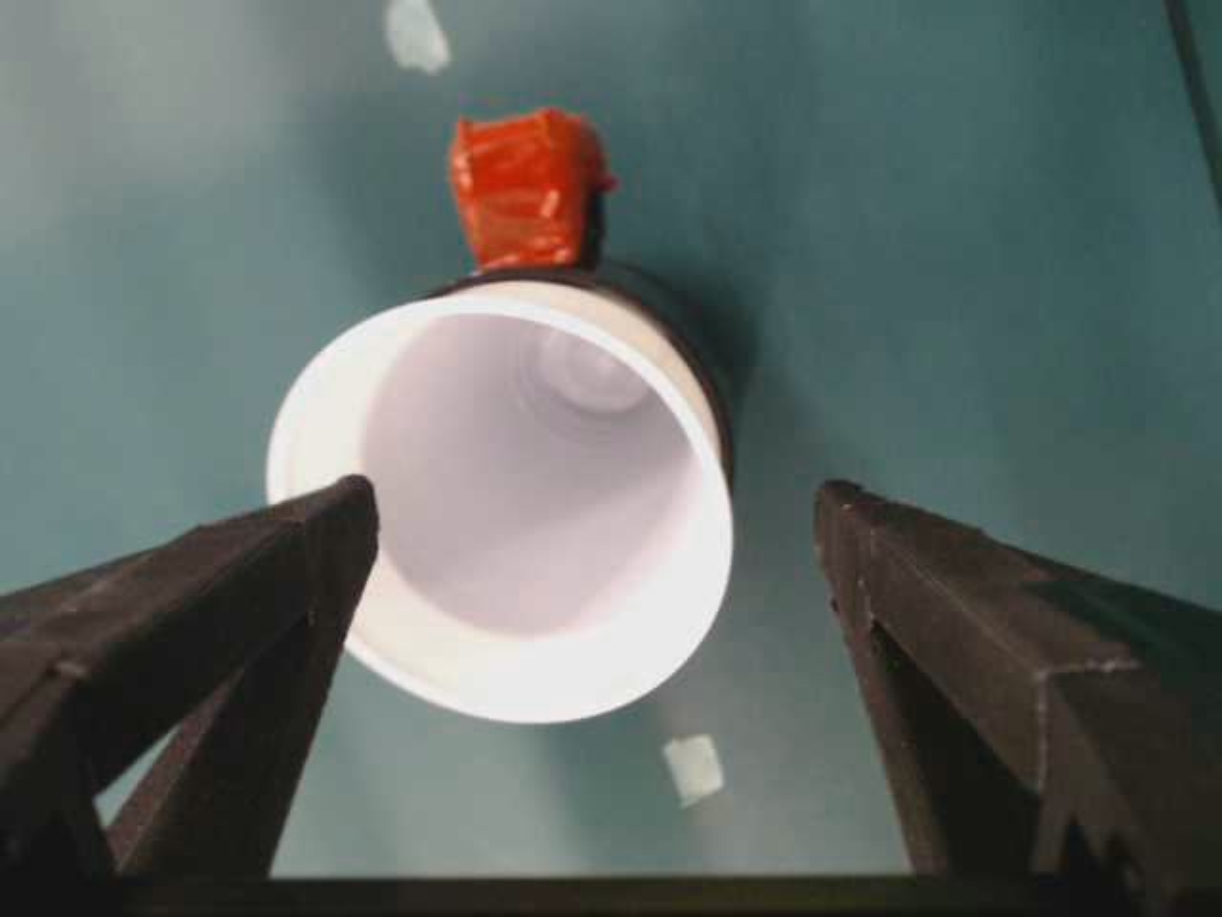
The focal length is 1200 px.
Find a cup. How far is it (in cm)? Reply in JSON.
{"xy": [518, 518], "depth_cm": 25.2}
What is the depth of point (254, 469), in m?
0.296
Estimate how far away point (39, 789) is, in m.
0.061
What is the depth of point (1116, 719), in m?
0.064
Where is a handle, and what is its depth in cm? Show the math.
Position in the image: (526, 188)
Edge pixels: (531, 113), (531, 268)
Span in pixels = 268 - 113 = 155 px
True span ≈ 2.7 cm
Distance = focal length × true span / span in pixels = 1200 × 2.7 / 155 = 20.9 cm
